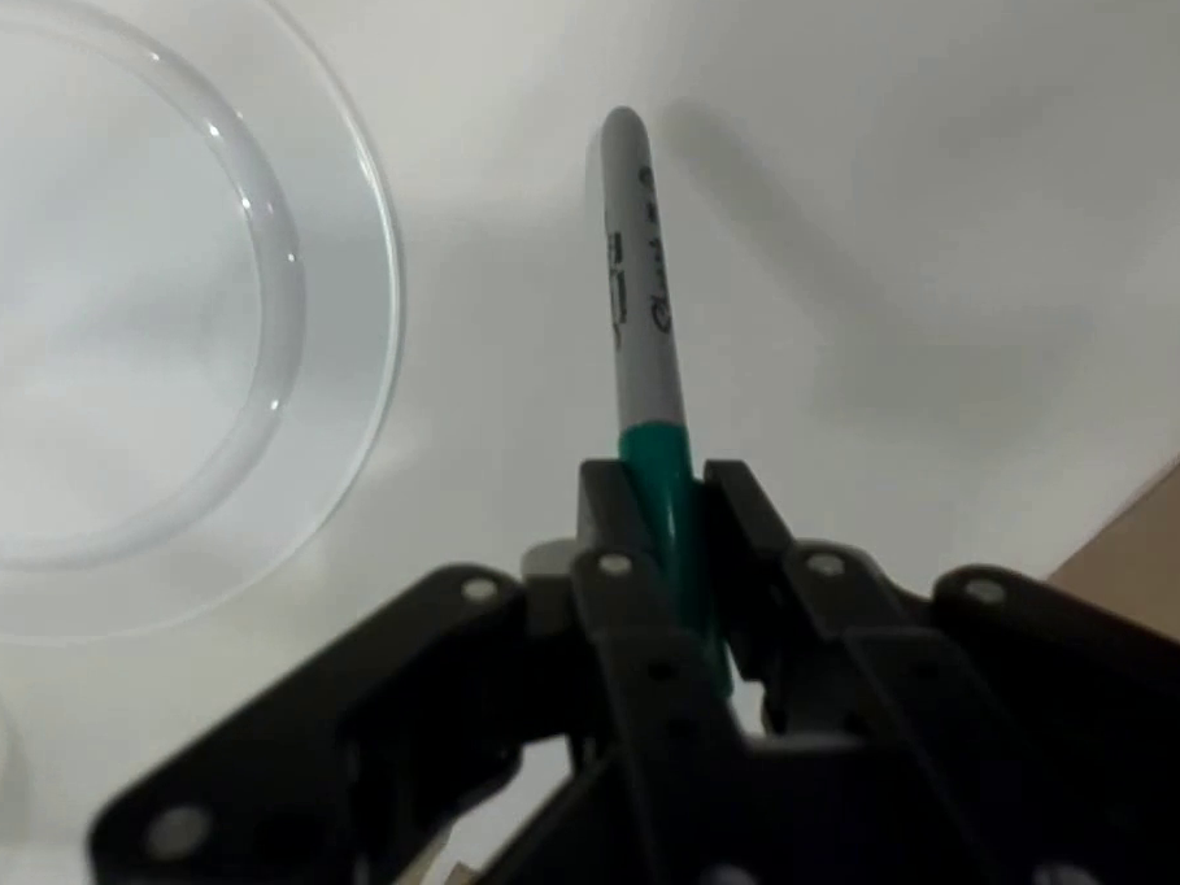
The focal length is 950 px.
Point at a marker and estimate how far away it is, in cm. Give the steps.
Position in the image: (640, 299)
Edges: (618, 408), (682, 398)
Apparent size = √((682 − 618)² + (408 − 398)²) = 65 px
Actual size ≈ 1.2 cm
Distance = focal length × actual size ÷ apparent size = 950 × 1.2 ÷ 65 = 17.5 cm
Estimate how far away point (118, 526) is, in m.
0.257
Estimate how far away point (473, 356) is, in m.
0.251
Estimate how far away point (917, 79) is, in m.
0.238
